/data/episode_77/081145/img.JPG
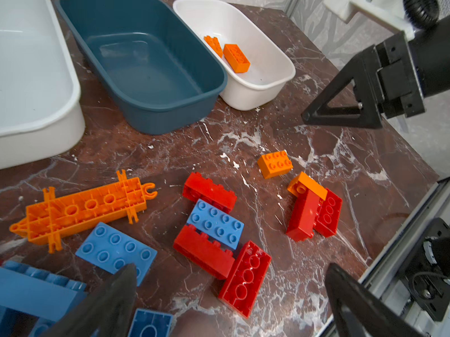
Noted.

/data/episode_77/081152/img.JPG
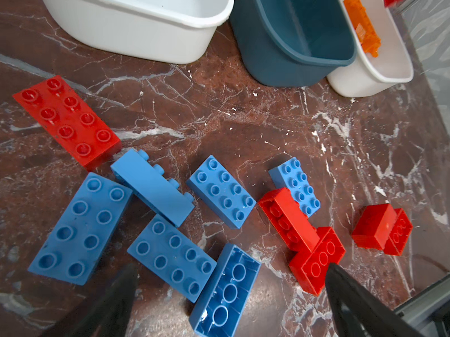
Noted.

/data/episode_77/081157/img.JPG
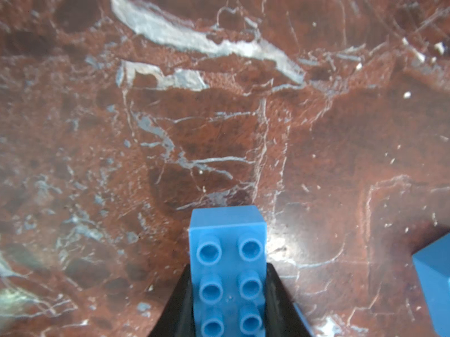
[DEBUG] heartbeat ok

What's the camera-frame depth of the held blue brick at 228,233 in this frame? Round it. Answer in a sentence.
Its depth is about 8 cm.
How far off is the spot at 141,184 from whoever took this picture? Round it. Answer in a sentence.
The camera is 9 cm from the spot at 141,184.
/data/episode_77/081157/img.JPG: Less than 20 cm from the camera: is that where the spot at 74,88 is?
yes
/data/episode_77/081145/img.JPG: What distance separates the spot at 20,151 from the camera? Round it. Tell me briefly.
19 cm, roughly.
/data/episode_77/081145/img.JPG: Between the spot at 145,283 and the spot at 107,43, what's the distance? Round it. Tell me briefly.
roughly 37 cm
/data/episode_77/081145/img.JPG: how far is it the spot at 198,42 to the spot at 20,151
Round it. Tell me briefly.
Somewhere around 27 cm.
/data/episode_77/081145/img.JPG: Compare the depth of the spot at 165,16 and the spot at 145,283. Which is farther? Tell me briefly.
The spot at 165,16, by depth.
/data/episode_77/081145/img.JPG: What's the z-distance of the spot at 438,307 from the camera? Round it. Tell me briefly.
27 cm.
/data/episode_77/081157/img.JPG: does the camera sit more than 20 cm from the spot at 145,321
no
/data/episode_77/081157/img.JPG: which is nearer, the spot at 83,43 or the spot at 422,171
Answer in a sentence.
The closer one is the spot at 83,43.
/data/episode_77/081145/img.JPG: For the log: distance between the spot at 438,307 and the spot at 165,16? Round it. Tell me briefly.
~62 cm
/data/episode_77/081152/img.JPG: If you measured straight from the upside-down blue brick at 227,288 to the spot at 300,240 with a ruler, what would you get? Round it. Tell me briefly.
roughly 9 cm
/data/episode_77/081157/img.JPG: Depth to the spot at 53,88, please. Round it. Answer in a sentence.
It's 8 cm away.
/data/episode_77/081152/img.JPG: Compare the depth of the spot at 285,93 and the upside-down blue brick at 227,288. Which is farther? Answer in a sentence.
The spot at 285,93 is deeper.
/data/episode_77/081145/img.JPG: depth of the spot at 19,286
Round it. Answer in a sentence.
It's 15 cm away.
